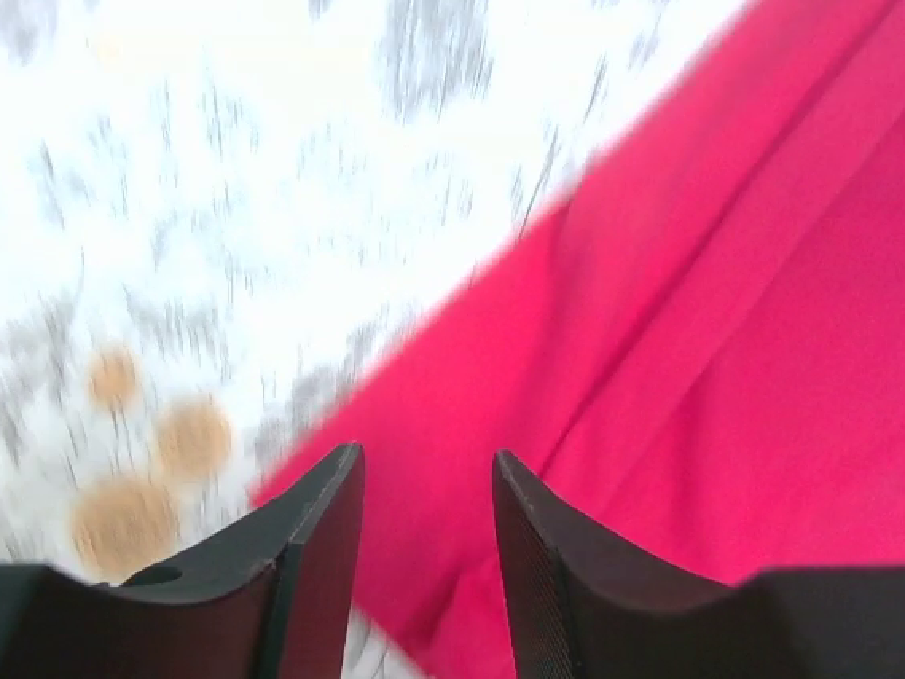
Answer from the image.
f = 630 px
Query: Figure out the distance from the fingertips to the cloth near x=708, y=346. Report lengths in centimeters.
Result: 13.7cm away.
